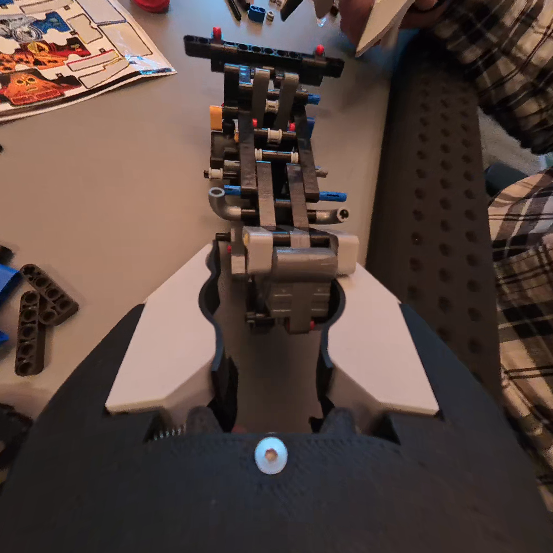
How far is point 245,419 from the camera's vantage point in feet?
0.478

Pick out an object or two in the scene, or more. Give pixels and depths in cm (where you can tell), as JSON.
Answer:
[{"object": "half-built chassis", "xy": [266, 147]}, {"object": "counter", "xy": [111, 202], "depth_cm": 15.8}]

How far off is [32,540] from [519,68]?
0.452 meters

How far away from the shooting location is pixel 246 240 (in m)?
0.100

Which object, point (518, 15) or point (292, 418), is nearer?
point (292, 418)

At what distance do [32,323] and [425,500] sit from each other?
162mm

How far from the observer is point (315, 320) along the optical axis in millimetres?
110

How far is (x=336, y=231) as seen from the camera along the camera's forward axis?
0.361ft

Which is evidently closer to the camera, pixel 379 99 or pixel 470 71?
pixel 379 99

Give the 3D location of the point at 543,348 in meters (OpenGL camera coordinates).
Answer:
(0.195, -0.052, -0.197)

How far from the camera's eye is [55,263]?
0.458 feet

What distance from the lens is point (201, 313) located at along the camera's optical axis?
0.087 m

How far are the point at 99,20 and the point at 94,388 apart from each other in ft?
0.866

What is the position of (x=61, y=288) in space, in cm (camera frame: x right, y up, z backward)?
(-11.2, -0.6, -13.7)

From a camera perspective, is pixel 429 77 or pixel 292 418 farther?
pixel 429 77

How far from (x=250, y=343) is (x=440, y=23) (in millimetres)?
360

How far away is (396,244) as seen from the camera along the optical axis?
192mm

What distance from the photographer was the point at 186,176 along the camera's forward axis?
0.583 ft
